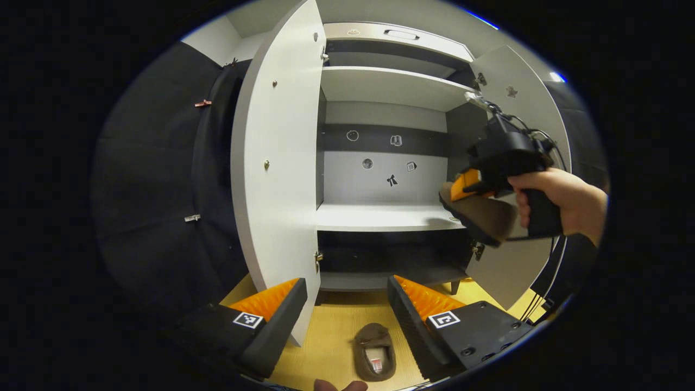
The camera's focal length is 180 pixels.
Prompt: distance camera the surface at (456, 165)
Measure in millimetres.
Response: 549

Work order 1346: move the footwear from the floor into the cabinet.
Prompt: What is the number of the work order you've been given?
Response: Work order 1346.

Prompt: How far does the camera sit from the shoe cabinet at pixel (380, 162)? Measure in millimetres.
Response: 626

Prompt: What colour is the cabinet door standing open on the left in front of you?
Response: The open door on the left is white.

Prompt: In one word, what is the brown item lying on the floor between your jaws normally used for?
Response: Walking

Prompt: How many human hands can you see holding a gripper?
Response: Just one hand.

